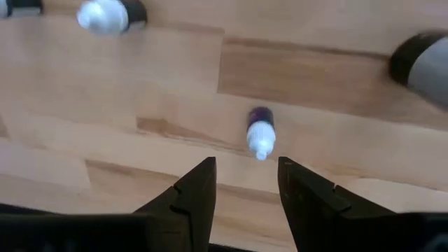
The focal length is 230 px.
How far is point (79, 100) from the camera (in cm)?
18.0
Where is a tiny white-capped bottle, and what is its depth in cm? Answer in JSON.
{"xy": [21, 10], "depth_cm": 13.6}
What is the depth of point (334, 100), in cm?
15.2
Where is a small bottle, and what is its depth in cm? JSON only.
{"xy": [260, 128], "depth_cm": 14.0}
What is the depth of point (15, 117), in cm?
19.8
